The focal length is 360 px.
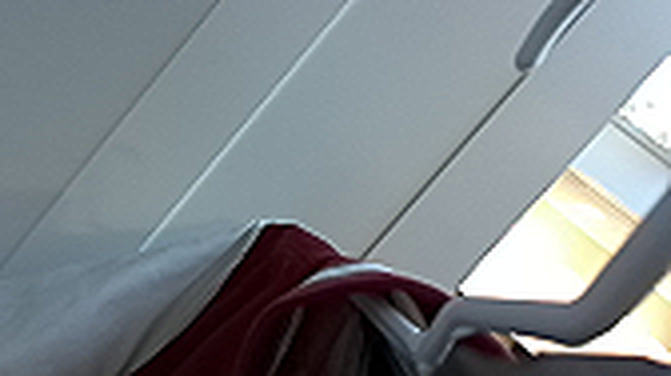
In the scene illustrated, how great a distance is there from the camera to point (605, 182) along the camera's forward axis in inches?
125.47

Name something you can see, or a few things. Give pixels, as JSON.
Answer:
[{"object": "garment", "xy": [289, 290]}, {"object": "white sleeve", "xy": [89, 310]}, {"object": "hanger", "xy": [561, 314]}, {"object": "wardrobe door", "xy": [349, 122]}]
